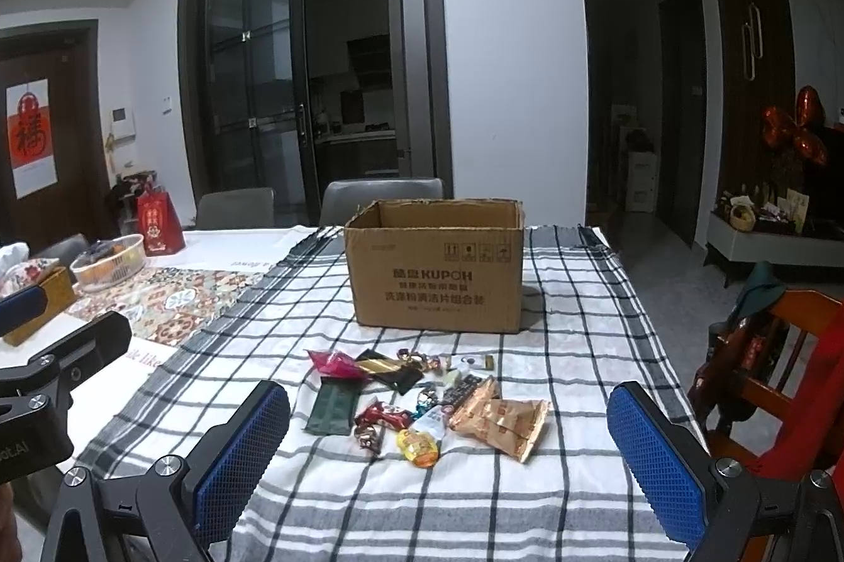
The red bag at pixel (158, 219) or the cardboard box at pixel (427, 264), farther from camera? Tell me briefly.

The red bag is more distant.

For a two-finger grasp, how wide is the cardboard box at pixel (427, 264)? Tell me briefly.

Approximately 22.7 cm.

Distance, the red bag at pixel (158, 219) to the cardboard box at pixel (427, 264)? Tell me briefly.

Around 91.7 cm, point to point.

